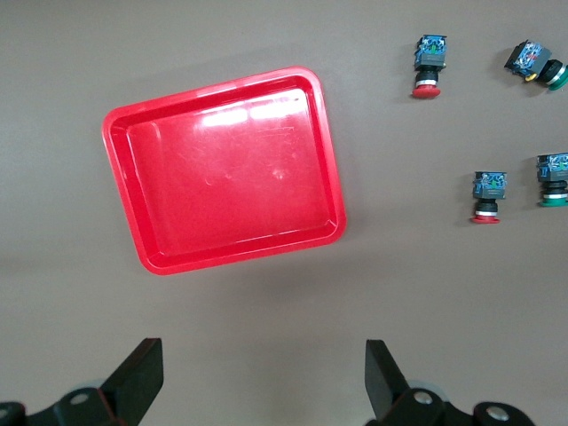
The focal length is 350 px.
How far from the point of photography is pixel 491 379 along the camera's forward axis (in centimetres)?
59.7

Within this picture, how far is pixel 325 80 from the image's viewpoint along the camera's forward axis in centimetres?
50.9

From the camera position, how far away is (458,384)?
23.65 inches

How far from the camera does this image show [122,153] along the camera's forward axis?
52.2cm

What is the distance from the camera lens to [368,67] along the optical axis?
1.652ft

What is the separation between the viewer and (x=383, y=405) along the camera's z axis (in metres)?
0.121

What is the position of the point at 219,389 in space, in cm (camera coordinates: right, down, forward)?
(-12.2, 31.3, 62.1)

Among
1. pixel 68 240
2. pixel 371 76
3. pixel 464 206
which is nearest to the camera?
pixel 371 76

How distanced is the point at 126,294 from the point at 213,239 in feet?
0.611

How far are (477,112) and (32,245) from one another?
74.9cm

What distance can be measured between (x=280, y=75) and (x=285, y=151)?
0.108 m

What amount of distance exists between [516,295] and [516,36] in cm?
39.8

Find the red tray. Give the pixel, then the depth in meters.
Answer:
(221,169), 0.538 meters

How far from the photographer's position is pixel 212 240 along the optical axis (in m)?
0.563

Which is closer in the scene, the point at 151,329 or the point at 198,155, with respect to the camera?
the point at 198,155

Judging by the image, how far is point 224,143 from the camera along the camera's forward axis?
0.530m

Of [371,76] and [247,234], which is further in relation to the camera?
[247,234]

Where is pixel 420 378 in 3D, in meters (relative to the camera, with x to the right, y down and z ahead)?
(0.235, 0.284, 0.601)
